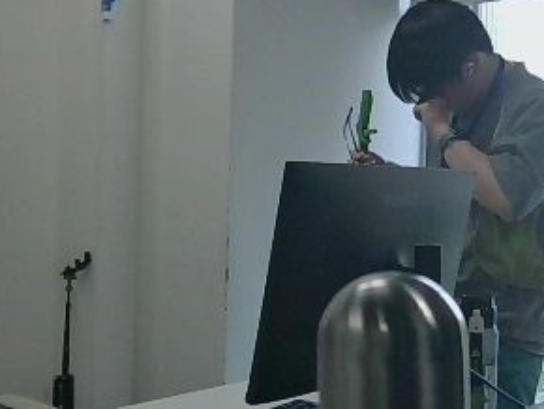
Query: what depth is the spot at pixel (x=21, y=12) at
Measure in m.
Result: About 2.80 metres.
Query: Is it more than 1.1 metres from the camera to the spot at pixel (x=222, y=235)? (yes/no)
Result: Yes.
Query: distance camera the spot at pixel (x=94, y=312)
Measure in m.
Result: About 2.77 metres.
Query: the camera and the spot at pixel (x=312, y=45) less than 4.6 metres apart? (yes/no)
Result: Yes.
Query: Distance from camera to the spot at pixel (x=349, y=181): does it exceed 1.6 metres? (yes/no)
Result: No.
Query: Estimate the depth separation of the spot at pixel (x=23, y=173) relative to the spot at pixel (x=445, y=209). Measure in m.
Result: About 1.45 metres.
